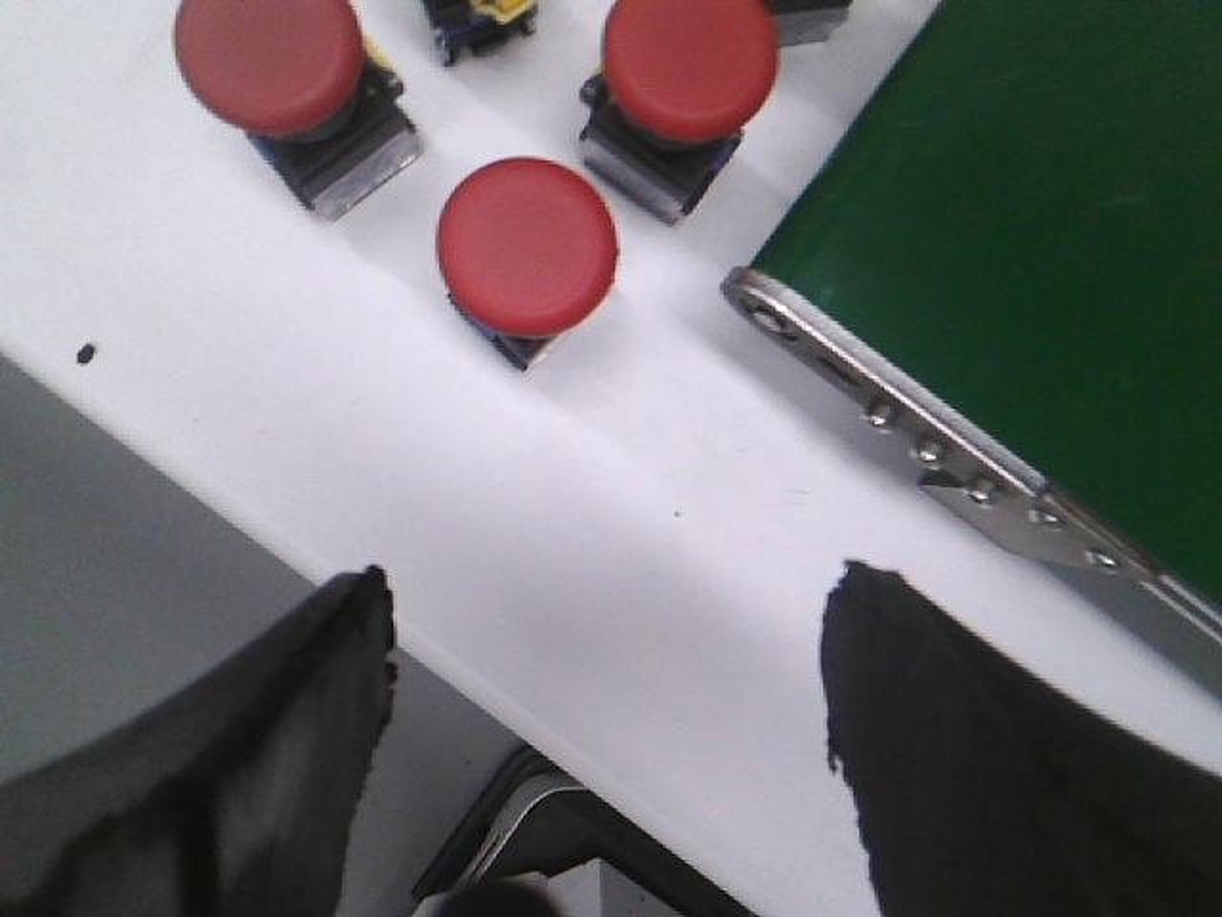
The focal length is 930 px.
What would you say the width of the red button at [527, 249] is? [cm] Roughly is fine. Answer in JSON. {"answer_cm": 4}
